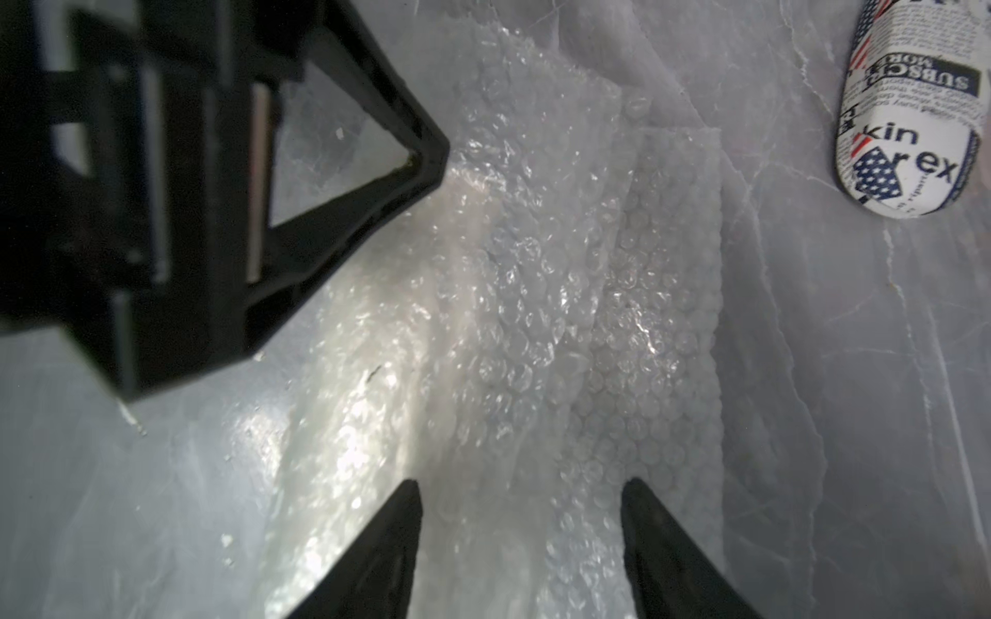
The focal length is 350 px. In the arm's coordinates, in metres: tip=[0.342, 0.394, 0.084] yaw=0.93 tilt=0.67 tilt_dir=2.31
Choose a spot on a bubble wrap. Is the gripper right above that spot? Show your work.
Bubble wrap: at (645, 422)
Where the gripper would land: (488, 448)
Gap right in the picture ≈ 0.078 m
Gap up in the picture ≈ 0.011 m
Picture right, in the arm's axes = (cos(yaw), sin(yaw)) = (cos(0.93), sin(0.93)) = (0.598, 0.802)
Picture up, in the arm's axes = (-sin(yaw), cos(yaw)) = (-0.802, 0.598)
Move = gap right × picture right + gap up × picture up = 0.078 × (0.598, 0.802) + 0.011 × (-0.802, 0.598) = (0.038, 0.069) m
New position = tip + move = (0.342, 0.394) + (0.038, 0.069) = (0.380, 0.463) m
Distance to move = √(0.038² + 0.069²) = 0.079 m
Lined up (within 0.02 m)? 0.079 ≥ 0.02, so no
